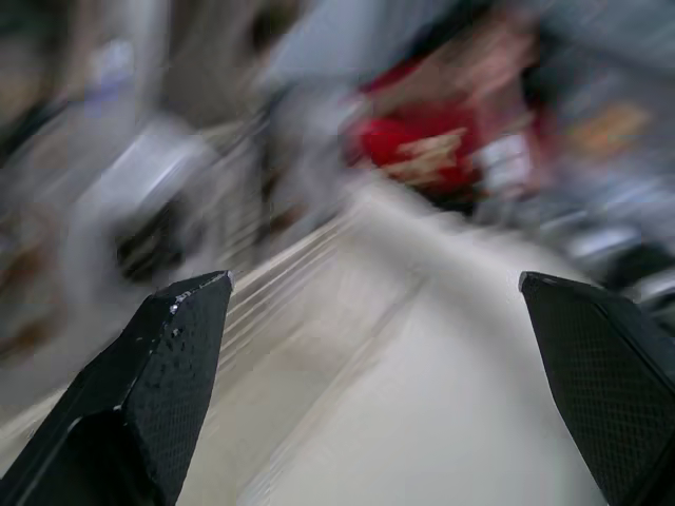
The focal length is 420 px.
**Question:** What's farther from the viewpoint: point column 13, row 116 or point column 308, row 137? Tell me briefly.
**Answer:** Point column 308, row 137 sits farther back.

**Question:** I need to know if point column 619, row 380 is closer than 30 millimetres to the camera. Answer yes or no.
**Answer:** No.

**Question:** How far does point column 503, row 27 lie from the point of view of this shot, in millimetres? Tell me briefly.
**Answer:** About 857 millimetres from the camera.

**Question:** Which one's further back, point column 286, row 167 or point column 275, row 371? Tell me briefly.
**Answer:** Point column 275, row 371.

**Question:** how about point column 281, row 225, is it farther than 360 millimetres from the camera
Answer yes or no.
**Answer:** No.

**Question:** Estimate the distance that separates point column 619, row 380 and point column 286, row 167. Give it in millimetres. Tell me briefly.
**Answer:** Roughly 220 millimetres.

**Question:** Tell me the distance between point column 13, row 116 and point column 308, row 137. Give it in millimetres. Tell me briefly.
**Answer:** Around 149 millimetres, point to point.

